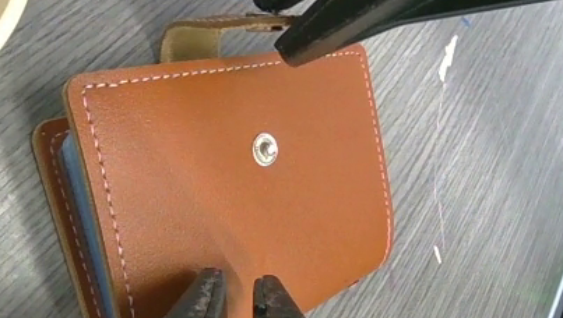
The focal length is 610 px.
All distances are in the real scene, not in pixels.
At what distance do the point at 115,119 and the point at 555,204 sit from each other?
0.970 feet

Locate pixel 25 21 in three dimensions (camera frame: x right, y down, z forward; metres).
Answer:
(-0.060, -0.032, 0.142)

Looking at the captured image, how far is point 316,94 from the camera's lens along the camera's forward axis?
0.580 ft

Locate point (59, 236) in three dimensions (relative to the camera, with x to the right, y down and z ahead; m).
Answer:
(-0.053, 0.018, 0.140)

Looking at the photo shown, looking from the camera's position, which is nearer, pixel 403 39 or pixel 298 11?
pixel 298 11

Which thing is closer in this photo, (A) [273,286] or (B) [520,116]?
(A) [273,286]

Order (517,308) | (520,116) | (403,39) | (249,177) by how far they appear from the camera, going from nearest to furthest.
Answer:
(249,177) → (403,39) → (517,308) → (520,116)

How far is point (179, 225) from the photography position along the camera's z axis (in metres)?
0.14

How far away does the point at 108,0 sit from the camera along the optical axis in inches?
6.26

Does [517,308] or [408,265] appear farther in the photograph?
[517,308]

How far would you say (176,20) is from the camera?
174 millimetres

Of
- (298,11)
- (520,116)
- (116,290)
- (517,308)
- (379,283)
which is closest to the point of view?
(116,290)

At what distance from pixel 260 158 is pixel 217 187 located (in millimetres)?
17

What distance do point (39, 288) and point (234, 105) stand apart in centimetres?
6.5

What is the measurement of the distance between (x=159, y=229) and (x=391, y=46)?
0.487 feet

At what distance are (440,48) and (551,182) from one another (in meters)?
0.13

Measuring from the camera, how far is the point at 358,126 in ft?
0.62

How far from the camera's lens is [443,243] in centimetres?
26.2

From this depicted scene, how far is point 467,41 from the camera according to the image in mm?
298

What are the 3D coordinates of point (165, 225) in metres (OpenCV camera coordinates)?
(-0.027, 0.015, 0.137)

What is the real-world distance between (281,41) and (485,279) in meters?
0.19

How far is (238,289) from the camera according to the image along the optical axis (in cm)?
15.3

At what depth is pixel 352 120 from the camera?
0.19 meters
